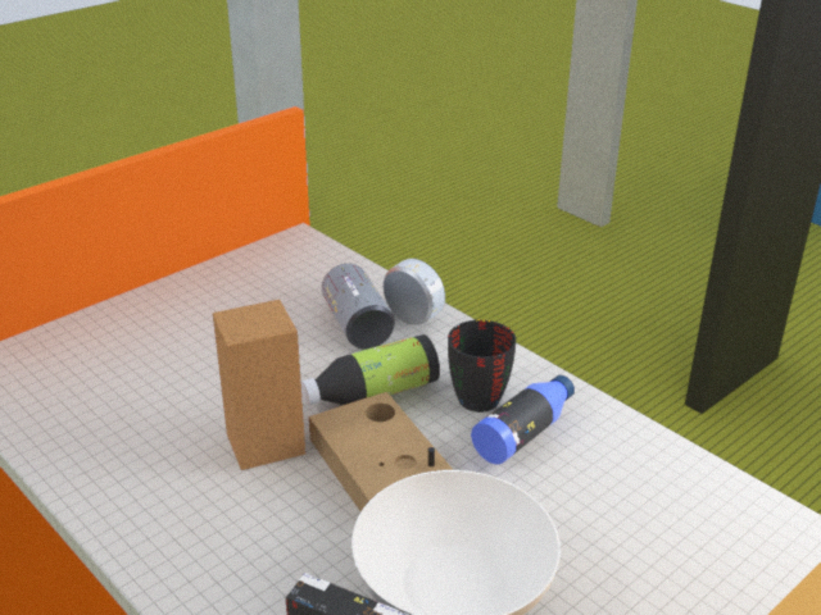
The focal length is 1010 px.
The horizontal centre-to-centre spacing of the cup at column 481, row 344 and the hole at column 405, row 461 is 7.0 inches.
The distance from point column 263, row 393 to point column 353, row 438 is 4.4 inches.
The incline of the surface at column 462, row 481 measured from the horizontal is 75 degrees.
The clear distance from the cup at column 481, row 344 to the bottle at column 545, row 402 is 0.7 inches.
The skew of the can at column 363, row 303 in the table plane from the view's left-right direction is 70 degrees.
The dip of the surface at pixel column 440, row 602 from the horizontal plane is 0 degrees.
